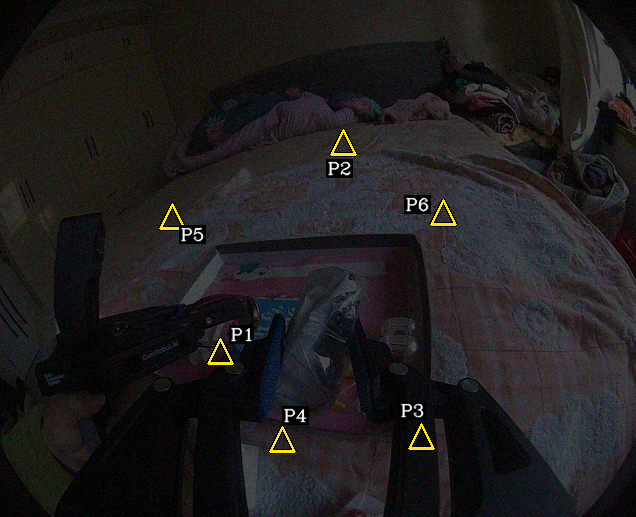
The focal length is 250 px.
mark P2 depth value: 91.8 cm
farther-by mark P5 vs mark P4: 55.9 cm
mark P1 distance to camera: 24.9 cm
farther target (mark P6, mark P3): Mark P6
